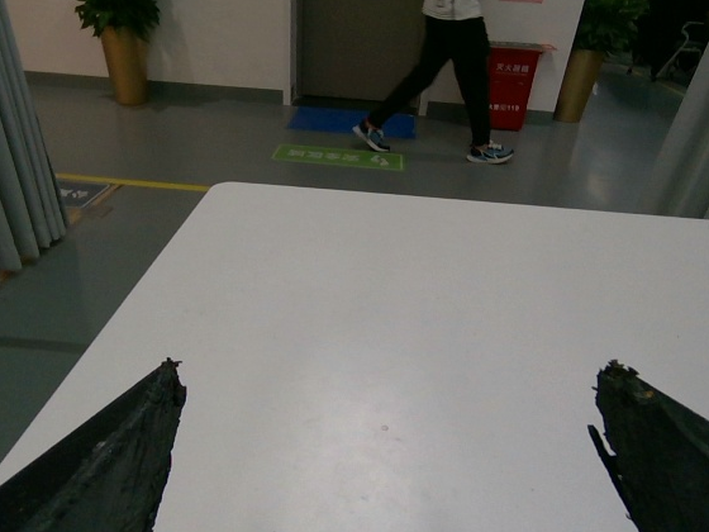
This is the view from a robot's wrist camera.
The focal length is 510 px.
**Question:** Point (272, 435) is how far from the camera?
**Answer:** Point (272, 435) sits 0.342 m from the camera.

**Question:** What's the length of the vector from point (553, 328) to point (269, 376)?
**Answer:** Taking depth into account, point (553, 328) and point (269, 376) are 0.274 m apart.

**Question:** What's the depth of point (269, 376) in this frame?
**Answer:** From where the picture was taken, point (269, 376) is about 0.395 m away.

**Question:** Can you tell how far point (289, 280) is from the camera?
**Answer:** In this image, the depth of point (289, 280) is roughly 0.529 m.

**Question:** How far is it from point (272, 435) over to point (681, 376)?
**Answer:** As the crow flies, point (272, 435) to point (681, 376) is 0.348 m.

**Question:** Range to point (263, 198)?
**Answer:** The scene depth at point (263, 198) is 0.710 m.

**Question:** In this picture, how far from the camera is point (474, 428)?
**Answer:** The distance between the lens and point (474, 428) is 0.360 m.

